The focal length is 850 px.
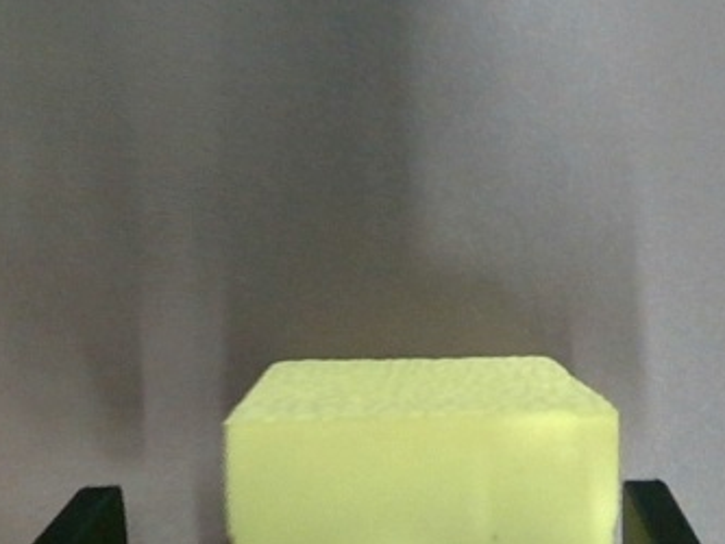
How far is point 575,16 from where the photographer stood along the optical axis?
0.603ft

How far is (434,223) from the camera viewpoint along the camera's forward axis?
0.186 m

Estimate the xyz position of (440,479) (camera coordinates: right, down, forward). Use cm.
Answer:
(1.2, 3.2, 13.2)

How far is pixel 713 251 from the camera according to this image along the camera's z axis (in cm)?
18.5

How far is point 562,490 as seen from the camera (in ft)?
0.432

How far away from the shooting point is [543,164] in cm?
18.5

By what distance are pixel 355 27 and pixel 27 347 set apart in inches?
3.92

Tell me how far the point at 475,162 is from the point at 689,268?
5.4cm

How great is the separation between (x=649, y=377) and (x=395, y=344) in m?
0.057

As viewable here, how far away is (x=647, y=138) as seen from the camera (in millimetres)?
184

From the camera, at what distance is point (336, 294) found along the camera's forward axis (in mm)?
187

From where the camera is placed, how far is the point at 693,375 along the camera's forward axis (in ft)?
0.609

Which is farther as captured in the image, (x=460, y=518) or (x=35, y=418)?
(x=35, y=418)

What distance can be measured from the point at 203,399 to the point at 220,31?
0.264 ft

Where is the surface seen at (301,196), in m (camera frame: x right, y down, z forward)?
(-0.013, -0.017, 0.186)

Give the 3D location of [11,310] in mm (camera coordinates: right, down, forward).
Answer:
(-75, 8, 189)

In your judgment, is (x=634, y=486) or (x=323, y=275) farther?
(x=323, y=275)

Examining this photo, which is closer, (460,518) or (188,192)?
(460,518)

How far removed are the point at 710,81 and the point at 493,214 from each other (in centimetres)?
5.9

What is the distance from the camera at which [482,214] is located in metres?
0.186

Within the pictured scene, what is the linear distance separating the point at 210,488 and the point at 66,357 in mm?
42
